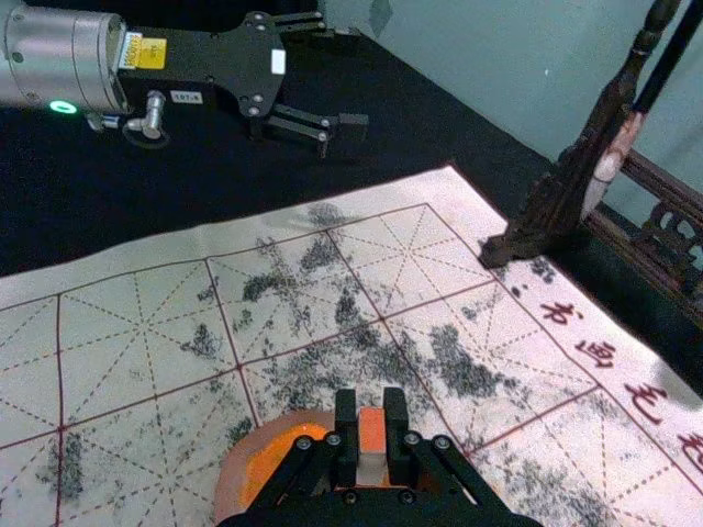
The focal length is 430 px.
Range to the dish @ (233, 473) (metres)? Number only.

0.210

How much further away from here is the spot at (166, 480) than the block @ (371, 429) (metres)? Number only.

0.067

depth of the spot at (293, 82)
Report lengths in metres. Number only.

0.555

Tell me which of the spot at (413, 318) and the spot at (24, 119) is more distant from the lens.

spot at (24, 119)

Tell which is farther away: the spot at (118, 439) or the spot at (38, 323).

spot at (38, 323)

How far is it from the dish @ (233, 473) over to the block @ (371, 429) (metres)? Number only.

0.098

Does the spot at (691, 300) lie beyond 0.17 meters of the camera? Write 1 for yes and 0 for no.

1

